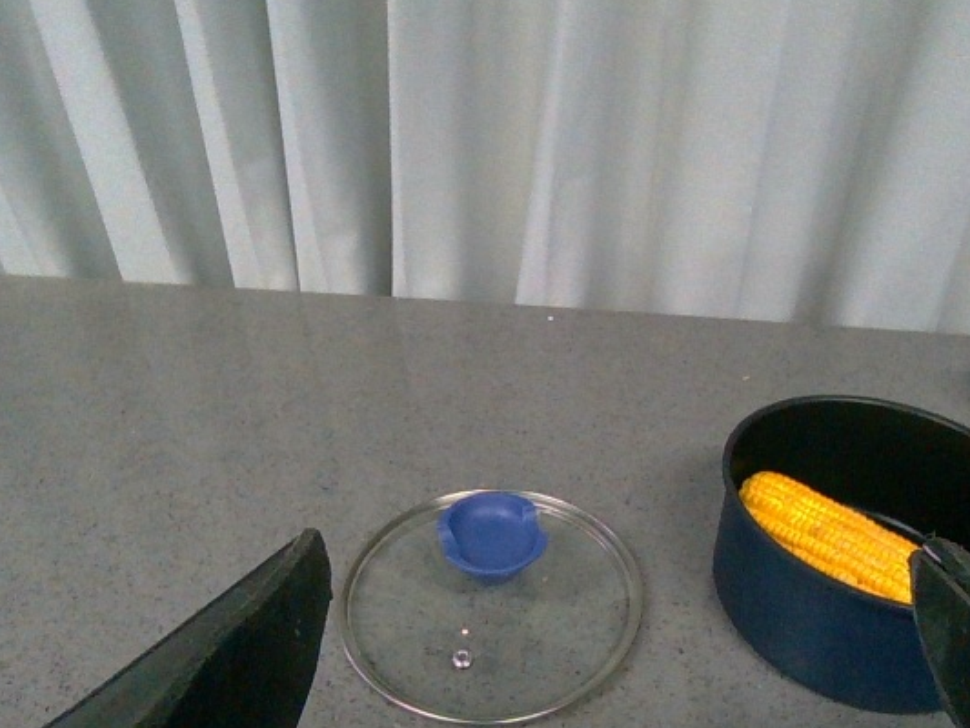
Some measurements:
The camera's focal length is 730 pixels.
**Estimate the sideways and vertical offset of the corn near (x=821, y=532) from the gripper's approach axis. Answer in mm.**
Right 138 millimeters and down 181 millimeters

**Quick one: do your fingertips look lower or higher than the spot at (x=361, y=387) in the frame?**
Lower

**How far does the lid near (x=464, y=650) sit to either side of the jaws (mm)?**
Left 51 millimeters

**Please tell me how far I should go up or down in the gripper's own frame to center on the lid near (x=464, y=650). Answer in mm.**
Down 230 millimeters

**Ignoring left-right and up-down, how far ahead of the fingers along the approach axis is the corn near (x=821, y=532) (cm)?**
~22.3 centimeters

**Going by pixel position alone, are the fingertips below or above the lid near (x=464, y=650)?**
Above

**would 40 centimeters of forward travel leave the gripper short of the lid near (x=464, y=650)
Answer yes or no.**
No

